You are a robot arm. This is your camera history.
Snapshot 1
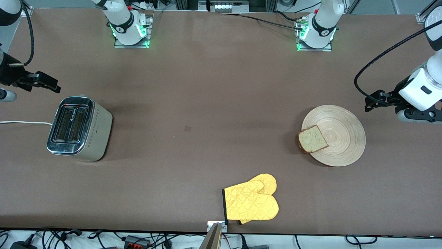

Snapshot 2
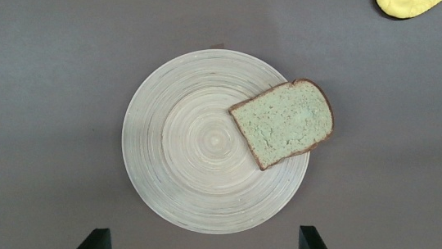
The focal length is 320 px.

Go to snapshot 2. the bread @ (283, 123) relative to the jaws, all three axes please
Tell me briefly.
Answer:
Should be 9.7 cm to the right, 1.8 cm up and 32.7 cm forward.
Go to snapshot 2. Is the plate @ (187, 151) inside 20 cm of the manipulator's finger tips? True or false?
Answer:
False
